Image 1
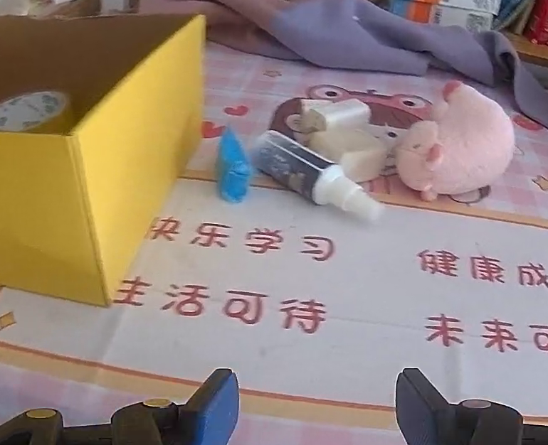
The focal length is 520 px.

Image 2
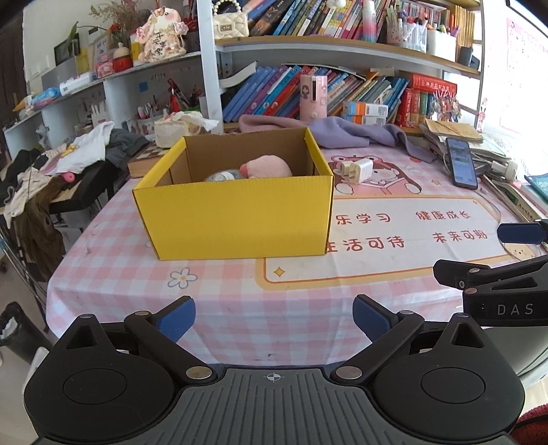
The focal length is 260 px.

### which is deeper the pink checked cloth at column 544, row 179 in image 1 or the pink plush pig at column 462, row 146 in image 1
The pink checked cloth

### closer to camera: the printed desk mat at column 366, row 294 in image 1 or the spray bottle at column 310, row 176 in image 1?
The printed desk mat

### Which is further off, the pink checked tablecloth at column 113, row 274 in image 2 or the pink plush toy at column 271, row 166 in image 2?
The pink plush toy

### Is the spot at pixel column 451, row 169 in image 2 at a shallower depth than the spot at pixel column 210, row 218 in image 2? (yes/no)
No

